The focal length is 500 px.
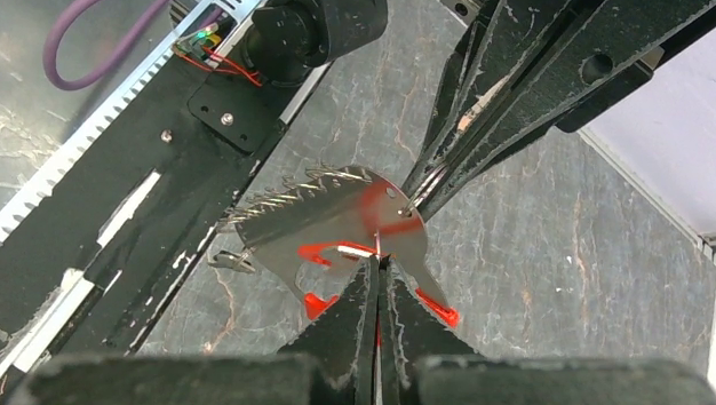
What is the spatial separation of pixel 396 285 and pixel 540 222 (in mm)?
539

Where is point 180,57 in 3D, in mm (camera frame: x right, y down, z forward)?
(-154, -126, 439)

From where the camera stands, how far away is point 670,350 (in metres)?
0.668

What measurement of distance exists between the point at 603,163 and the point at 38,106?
67.0cm

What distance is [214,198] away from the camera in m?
0.428

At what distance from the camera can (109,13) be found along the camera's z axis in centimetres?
42.4

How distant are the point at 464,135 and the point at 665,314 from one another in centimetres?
68.9

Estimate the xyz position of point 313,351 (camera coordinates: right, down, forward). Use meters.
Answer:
(-0.007, 0.024, 0.078)

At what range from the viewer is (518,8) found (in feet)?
0.458

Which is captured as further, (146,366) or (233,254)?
(233,254)

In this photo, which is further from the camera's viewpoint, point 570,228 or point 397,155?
point 570,228

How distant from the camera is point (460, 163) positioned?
159 millimetres

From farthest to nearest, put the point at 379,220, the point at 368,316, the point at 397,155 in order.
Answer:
the point at 397,155 > the point at 379,220 > the point at 368,316

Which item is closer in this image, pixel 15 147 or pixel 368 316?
pixel 368 316

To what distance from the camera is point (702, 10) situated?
11.9cm

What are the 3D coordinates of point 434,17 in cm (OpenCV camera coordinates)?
(9.4, -22.6, 60.5)

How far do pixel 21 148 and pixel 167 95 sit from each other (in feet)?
0.371

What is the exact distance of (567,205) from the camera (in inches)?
25.16

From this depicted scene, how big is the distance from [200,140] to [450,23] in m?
0.354

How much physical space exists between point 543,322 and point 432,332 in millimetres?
539

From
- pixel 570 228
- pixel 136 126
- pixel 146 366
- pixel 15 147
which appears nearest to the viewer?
pixel 146 366

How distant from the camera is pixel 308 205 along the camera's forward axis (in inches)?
7.66

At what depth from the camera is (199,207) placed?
1.378 feet
